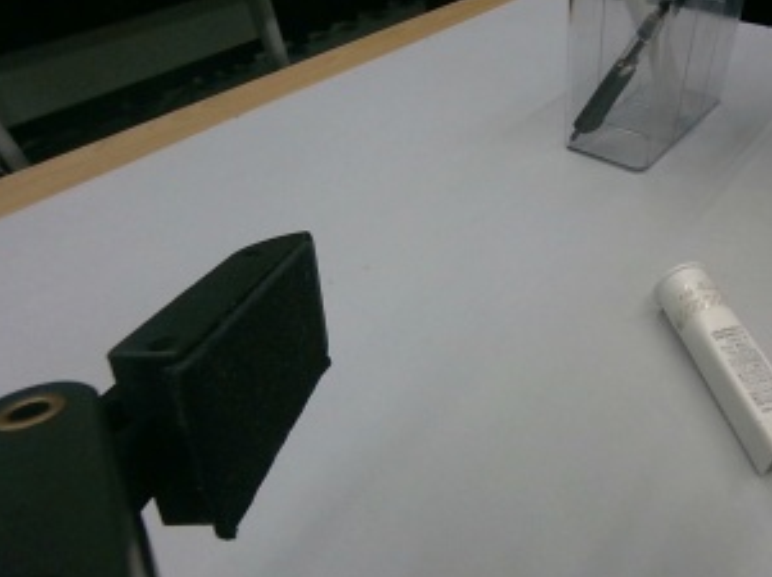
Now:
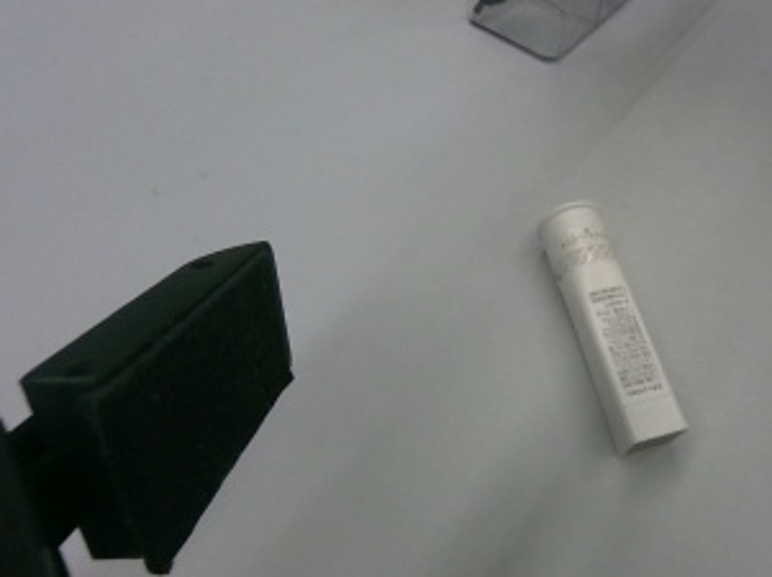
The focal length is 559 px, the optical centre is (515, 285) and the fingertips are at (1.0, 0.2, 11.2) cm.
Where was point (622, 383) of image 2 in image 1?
[754, 402]
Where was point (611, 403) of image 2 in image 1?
[746, 424]
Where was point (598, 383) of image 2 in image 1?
[729, 411]
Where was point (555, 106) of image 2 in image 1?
[648, 204]
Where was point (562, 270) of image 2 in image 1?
[683, 318]
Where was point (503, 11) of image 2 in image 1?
[595, 137]
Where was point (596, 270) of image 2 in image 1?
[714, 315]
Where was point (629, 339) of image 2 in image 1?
[754, 367]
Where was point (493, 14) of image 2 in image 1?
[586, 140]
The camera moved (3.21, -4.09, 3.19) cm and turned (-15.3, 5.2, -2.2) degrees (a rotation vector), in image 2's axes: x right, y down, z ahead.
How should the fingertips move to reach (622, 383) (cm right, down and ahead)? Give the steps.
In image 1: (754, 402)
Lens distortion: small
Without the rotation = (754, 402) rotated by (15.3, -5.2, 2.2) degrees = (690, 257)
Shift in y = 257 - 383 = -126 px
Pixels from centre = 257 - 285 = -28 px
Depth = (focal length * move down - pixels from centre * move ahead) / shift = (559 * (-4.09) - (-28) * 3.19) / (-126) = (-2286.31 - (-89.32)) / (-126) = -2196.99 / (-126) = 17.4 cm
Right of the camera = (x - centre x) * depth / focal length = (622 - 515) * 17.4 / 559 = 3.3 cm
Down from the camera = (y - centre y) * depth / focal length = (383 - 285) * 17.4 / 559 = 3.1 cm
Offset = (right, down, depth) - fingertips = (3.3, 3.1, 17.4) - (1.0, 0.2, 11.2) = (2.3, 2.9, 6.2) cm
Would the fingertips close on that exact spot? no
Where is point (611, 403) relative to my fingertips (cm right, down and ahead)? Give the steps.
In image 1: (746, 424)
Lens distortion: small
Without the rotation = (746, 424) rotated by (15.3, -5.2, 2.2) degrees = (680, 277)
Shift in y = 277 - 403 = -126 px
Pixels from centre = 277 - 285 = -8 px
Depth = (focal length * move down - pixels from centre * move ahead) / shift = (559 * (-4.09) - (-8) * 3.19) / (-126) = (-2286.31 - (-25.52)) / (-126) = -2260.79 / (-126) = 17.9 cm
Right of the camera = (x - centre x) * depth / focal length = (611 - 515) * 17.9 / 559 = 3.1 cm
Down from the camera = (y - centre y) * depth / focal length = (403 - 285) * 17.9 / 559 = 3.8 cm
Offset = (right, down, depth) - fingertips = (3.1, 3.8, 17.9) - (1.0, 0.2, 11.2) = (2.1, 3.6, 6.7) cm
Would the fingertips close on that exact spot? no
